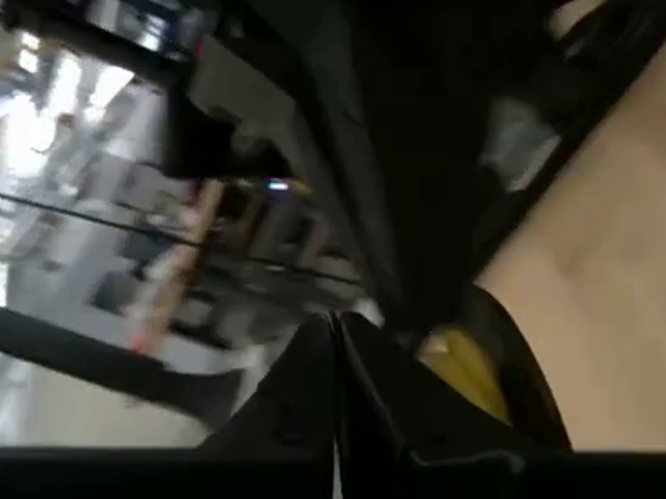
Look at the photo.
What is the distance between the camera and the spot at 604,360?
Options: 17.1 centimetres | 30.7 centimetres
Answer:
30.7 centimetres
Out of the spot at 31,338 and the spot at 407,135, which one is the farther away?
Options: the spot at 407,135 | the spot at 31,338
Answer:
the spot at 31,338
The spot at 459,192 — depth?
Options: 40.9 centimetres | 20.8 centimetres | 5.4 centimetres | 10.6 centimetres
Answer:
10.6 centimetres
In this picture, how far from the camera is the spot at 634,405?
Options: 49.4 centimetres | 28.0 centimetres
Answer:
28.0 centimetres
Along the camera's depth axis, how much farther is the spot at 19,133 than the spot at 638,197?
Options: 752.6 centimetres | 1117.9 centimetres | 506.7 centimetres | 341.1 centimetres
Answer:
341.1 centimetres
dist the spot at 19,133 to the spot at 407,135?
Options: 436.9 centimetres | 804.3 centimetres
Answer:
436.9 centimetres
